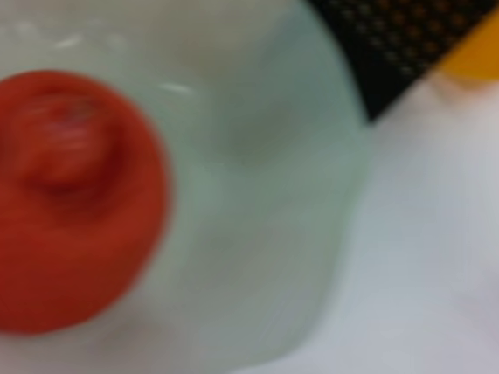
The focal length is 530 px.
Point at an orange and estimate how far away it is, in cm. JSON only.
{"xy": [58, 204], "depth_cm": 16.4}
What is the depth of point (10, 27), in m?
0.240
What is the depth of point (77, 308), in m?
0.171
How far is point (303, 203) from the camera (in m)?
0.212
